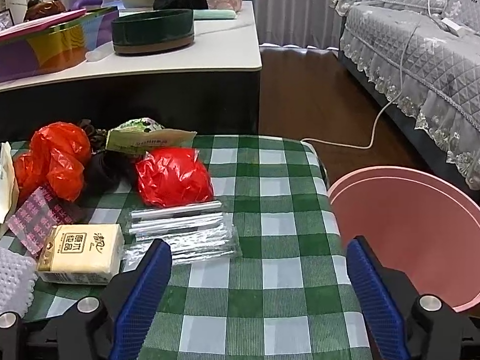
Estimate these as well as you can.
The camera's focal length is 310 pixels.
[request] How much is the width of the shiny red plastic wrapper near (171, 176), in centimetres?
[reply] Something like 7.3 centimetres.
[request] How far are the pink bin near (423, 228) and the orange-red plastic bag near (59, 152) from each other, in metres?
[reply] Close to 0.510 metres.
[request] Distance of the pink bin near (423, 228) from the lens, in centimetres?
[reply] The pink bin near (423, 228) sits about 43.9 centimetres away.
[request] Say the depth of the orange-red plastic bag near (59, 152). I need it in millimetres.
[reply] The camera is 258 millimetres from the orange-red plastic bag near (59, 152).
